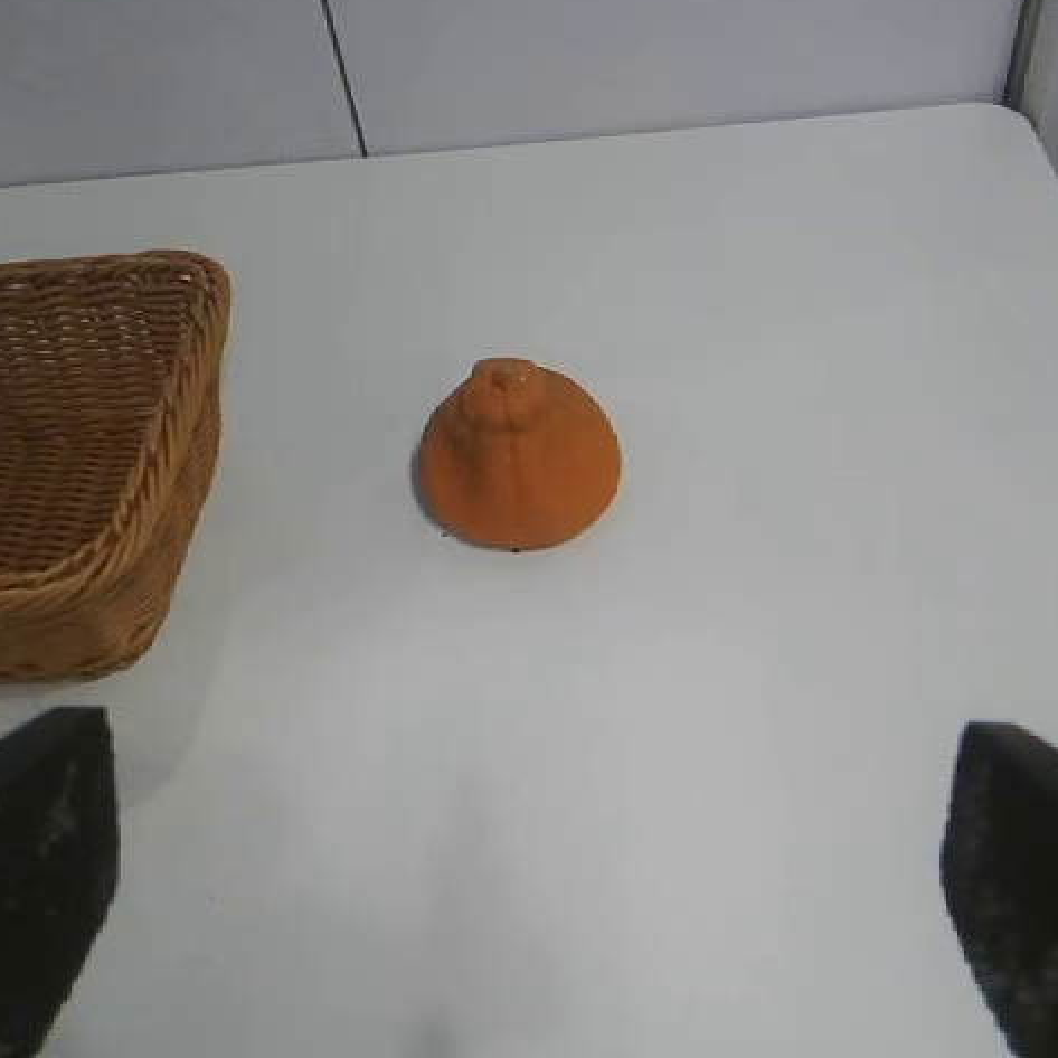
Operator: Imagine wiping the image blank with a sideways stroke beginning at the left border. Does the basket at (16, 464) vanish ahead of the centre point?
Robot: yes
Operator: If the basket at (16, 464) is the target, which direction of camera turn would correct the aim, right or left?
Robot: left
